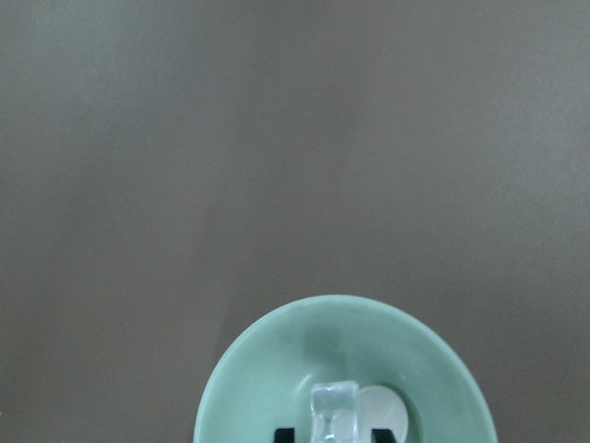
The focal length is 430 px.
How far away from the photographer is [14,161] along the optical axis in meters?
0.355

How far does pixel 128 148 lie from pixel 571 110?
312mm

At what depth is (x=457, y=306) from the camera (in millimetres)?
249

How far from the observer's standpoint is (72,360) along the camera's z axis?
11.42 inches

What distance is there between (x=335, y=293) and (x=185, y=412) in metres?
0.118

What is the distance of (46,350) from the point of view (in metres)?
0.296

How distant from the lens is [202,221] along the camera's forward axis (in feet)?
0.987

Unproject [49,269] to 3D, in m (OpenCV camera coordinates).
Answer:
(-0.183, 0.036, 0.316)

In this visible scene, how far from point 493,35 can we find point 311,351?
24.7 cm

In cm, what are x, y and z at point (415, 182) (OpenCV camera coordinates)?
(7.7, -2.5, 27.7)

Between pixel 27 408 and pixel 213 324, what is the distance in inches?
5.57

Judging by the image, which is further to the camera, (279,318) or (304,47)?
(304,47)

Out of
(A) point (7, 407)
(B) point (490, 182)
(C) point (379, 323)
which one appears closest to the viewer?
(C) point (379, 323)

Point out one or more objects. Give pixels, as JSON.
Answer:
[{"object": "cube", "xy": [332, 404]}]

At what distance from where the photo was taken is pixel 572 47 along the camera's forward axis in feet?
0.924

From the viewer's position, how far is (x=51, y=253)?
32.0 cm

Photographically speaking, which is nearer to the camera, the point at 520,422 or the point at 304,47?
the point at 520,422

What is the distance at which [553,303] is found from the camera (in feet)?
0.784
